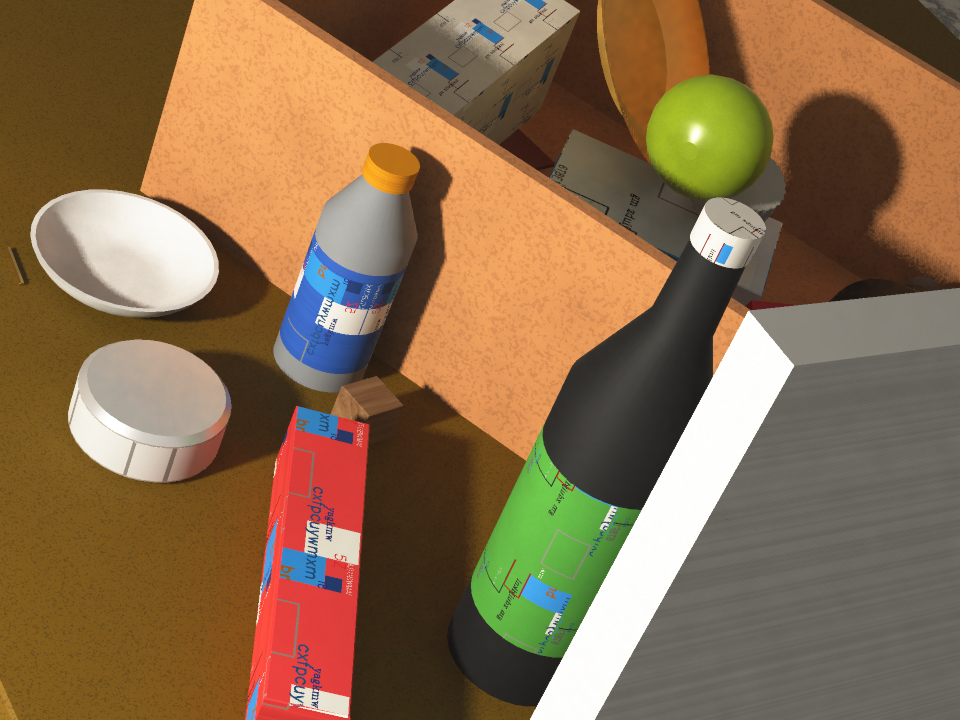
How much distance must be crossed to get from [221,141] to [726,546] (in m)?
0.776

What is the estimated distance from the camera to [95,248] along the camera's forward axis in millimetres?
1246

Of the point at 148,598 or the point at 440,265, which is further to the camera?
the point at 440,265

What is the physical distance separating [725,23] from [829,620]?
94.7 centimetres

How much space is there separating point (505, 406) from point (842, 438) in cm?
70.4

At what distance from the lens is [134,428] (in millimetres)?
1093

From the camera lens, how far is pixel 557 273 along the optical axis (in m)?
1.168

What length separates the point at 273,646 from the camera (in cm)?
99.5

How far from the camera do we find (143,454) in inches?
43.21

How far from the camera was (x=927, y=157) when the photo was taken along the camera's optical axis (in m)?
1.449

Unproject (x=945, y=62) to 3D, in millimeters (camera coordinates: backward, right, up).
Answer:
(-1850, 418, 267)

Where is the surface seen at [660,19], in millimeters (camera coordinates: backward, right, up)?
(-1452, 127, 240)

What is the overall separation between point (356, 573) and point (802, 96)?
0.600 meters

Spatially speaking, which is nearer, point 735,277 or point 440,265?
point 735,277

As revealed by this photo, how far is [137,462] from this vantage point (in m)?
1.101

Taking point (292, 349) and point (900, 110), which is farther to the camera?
point (900, 110)

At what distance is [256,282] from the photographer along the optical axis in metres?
1.279
